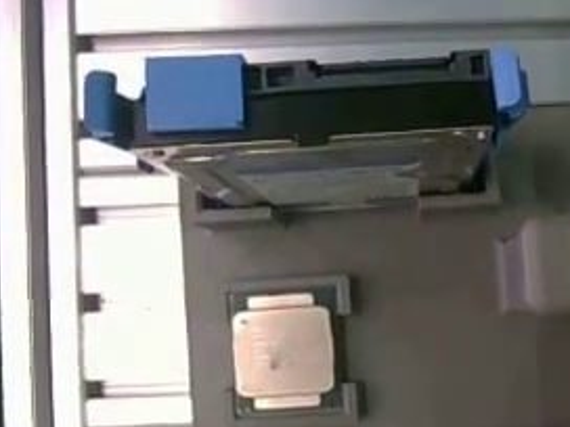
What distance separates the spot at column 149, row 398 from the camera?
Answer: 389 millimetres.
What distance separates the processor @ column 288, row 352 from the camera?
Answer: 358 millimetres.
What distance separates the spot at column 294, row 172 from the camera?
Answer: 272 millimetres.
